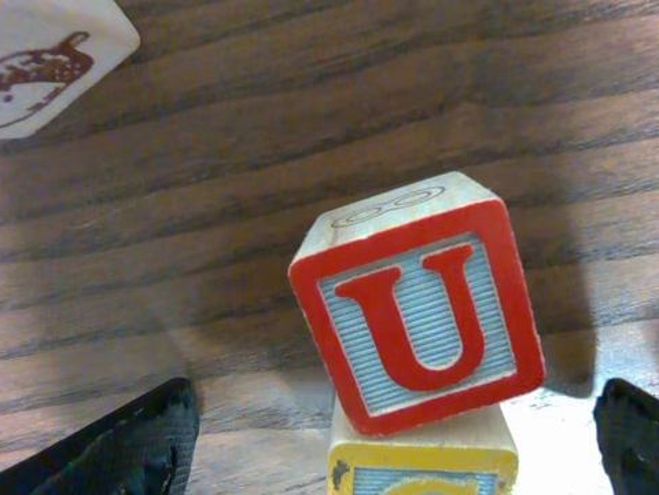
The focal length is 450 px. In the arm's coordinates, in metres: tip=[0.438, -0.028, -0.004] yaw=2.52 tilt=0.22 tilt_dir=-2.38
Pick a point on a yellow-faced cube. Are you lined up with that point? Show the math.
Yellow-faced cube: at (424, 468)
Spot straight below the gripper: (387, 395)
Offset right in the picture ~ 0.005 m
Offset up in the picture ~ 0.007 m, ignoring height (the point only appears below the landing spot because of the viewpoint)
Picture right, in the arm's axes = (cos(yaw), sin(yaw)) = (cos(2.52), sin(2.52)) = (-0.813, 0.582)
Picture up, in the arm's axes = (-sin(yaw), cos(yaw)) = (-0.582, -0.813)
Move = offset right * picture right + offset up * picture up = 0.005 * (-0.813, 0.582) + 0.007 * (-0.582, -0.813) = (-0.008, -0.003) m
Goal = tip + move = (0.438, -0.028) + (-0.008, -0.003) = (0.430, -0.031) m
Length of the move = sqrt((-0.008)**2 + (-0.003)**2) = 0.009 m
Lined up (within 0.02 m)? 0.009 < 0.02, so yes
